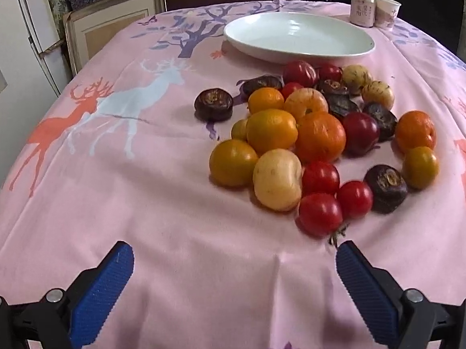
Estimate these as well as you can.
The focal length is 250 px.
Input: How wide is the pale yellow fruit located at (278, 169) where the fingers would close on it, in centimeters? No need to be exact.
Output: about 3 centimeters
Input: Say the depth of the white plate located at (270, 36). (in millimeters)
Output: about 397 millimeters
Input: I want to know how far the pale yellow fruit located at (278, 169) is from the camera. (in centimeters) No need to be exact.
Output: about 17 centimeters
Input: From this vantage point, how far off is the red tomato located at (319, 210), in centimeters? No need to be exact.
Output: about 15 centimeters
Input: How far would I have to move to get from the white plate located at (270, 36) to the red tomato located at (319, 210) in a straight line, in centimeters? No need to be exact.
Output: about 37 centimeters
